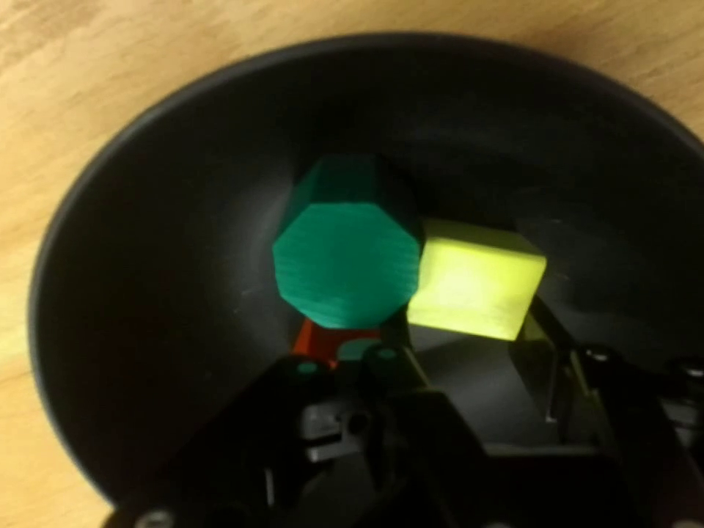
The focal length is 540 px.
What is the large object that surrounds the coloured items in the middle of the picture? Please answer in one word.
Bowl

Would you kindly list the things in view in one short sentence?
There is a black bowl, a green block, a yellow block, a partly hidden red object, a dark gripper and a wooden surface.

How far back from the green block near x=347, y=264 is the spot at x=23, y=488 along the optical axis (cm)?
11.8cm

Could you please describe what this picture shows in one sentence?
A robot gripper reaches into a black bowl on a wooden surface, where there are a green octagonal block, a yellow block and a partly hidden red object.

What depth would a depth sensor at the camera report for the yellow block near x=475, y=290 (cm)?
15.3cm

